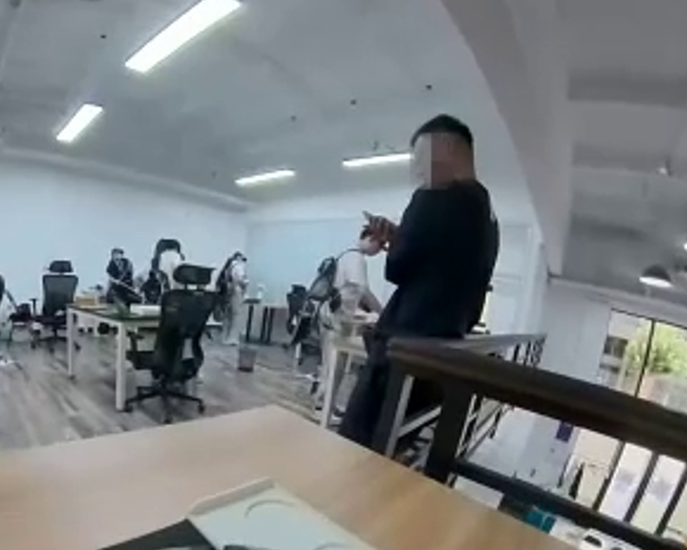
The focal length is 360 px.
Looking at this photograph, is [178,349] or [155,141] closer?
[178,349]

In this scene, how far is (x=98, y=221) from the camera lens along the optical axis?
4.761 metres

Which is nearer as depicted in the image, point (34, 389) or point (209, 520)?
point (209, 520)

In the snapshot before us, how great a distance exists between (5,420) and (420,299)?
8.739 feet

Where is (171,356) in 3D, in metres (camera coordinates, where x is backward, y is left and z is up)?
(-2.331, 1.223, -0.566)

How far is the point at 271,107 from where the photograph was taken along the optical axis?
16.649ft

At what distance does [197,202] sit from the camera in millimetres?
6115

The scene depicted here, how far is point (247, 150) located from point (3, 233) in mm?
4298

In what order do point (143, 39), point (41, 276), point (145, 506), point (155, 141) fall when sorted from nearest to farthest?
point (145, 506) < point (143, 39) < point (41, 276) < point (155, 141)

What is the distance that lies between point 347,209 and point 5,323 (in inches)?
211.70

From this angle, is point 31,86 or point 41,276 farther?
point 41,276

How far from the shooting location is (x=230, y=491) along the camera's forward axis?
1.212ft

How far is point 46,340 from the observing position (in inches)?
148.86

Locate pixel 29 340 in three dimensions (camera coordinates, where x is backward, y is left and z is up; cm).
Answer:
(-366.6, 431.6, -70.7)

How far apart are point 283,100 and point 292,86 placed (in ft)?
1.274

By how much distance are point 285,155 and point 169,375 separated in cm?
485.2

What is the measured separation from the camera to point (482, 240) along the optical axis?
3.716ft

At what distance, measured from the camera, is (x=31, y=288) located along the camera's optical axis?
3.866 metres

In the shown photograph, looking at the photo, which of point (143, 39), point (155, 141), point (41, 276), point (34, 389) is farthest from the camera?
point (155, 141)

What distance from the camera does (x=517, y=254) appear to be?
17.695 feet

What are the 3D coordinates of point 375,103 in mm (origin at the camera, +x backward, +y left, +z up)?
(-4954, -504, 2282)

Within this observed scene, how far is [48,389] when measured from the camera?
2267 mm

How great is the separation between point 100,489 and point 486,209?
1.222m
